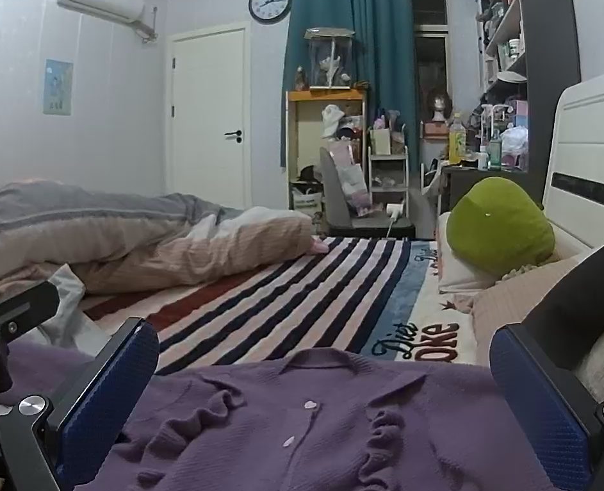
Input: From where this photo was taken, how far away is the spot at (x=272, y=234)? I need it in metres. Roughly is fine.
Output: Around 1.2 m.
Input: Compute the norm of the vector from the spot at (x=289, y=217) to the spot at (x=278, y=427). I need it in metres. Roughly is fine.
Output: They're about 0.9 m apart.
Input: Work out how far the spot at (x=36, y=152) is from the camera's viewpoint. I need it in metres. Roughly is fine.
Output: Maybe 2.4 m.
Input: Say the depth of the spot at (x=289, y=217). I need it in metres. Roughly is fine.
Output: That's 1.3 m.
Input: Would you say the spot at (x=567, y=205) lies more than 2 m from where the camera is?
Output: no
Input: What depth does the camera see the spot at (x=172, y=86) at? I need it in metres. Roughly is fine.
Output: Estimated at 3.7 m.
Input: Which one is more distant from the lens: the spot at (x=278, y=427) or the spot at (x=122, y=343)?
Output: The spot at (x=278, y=427) sits farther back.
